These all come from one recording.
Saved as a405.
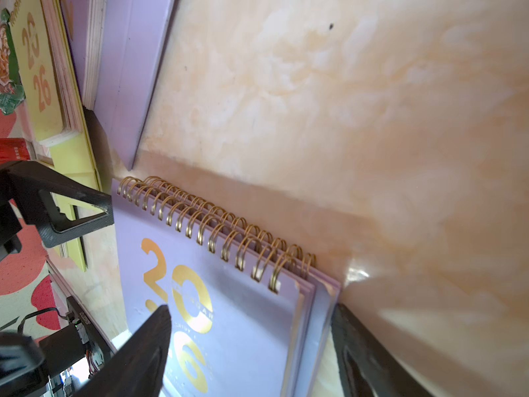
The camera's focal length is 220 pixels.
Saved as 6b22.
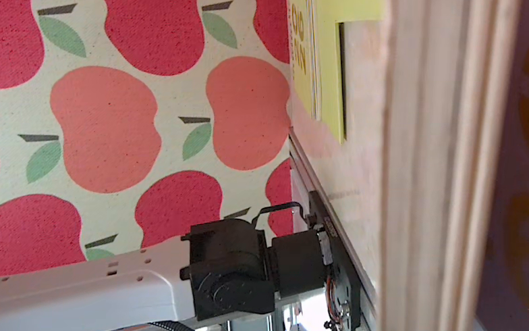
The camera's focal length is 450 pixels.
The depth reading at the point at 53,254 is 871 mm.
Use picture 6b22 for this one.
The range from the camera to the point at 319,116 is 506 mm.
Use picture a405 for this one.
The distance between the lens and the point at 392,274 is 89 mm.
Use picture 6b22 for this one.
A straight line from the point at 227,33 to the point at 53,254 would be 422 mm long.
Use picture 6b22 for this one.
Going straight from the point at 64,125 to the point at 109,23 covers 157 mm.
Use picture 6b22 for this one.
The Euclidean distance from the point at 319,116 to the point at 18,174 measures 507 mm.
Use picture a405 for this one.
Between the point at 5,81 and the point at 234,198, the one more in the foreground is the point at 234,198.
